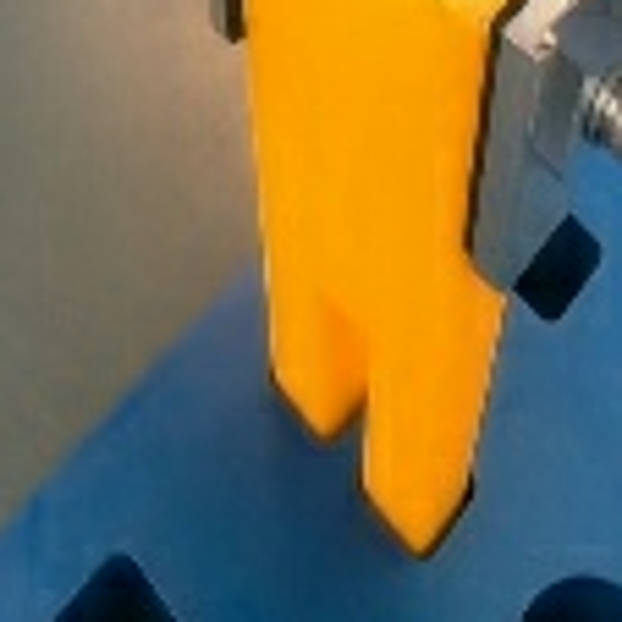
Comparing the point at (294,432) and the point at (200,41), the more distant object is the point at (200,41).
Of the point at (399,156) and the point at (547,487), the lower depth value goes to the point at (399,156).
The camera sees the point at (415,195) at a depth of 5.3 in.
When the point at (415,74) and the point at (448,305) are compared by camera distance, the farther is the point at (448,305).
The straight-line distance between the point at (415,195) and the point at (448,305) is 0.7 in.
